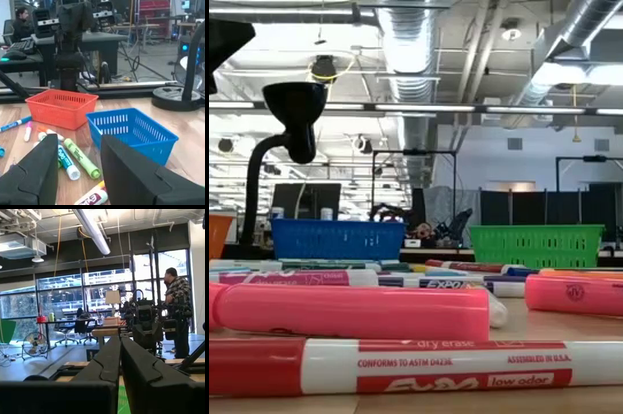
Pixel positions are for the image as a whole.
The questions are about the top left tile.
<question>Which of these two is further from the camera: pixel (x=191, y=146), pixel (x=69, y=71)? Reply in plain English.</question>
<answer>It would be pixel (x=69, y=71).</answer>
<question>Which of these two is further from the camera: pixel (x=143, y=1), pixel (x=52, y=152)? Reply in plain English.</question>
<answer>It would be pixel (x=143, y=1).</answer>
<question>Which of these two is further from the camera: pixel (x=102, y=23), pixel (x=115, y=152)? Reply in plain English.</question>
<answer>It would be pixel (x=102, y=23).</answer>
<question>Checking: how far is pixel (x=183, y=174) from my camera right now? Give it in mm. No need to be exact. Reply in plain English.</question>
<answer>I'd estimate 427 mm.</answer>
<question>dist pixel (x=191, y=146) to pixel (x=115, y=152)? Give it in mm. No need to be exact. Reply in plain English.</question>
<answer>Looks like 462 mm.</answer>
